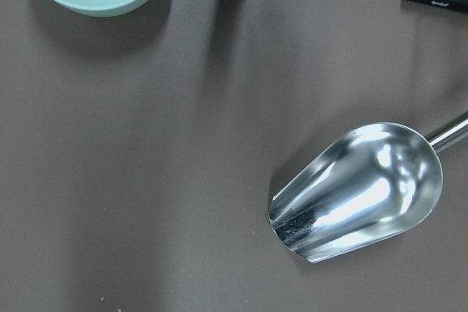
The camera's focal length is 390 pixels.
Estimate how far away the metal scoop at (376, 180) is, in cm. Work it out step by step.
Real span ~ 15.0 cm
Endpoints: (270, 221), (438, 158)
Span in pixels = sqrt((438 - 270)**2 + (221 - 158)**2) = 179 px
Depth = focal length * real span / span in pixels = 390 * 15.0 / 179 = 32.7 cm
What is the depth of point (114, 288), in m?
0.359
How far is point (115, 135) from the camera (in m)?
0.365
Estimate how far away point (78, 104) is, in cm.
36.6
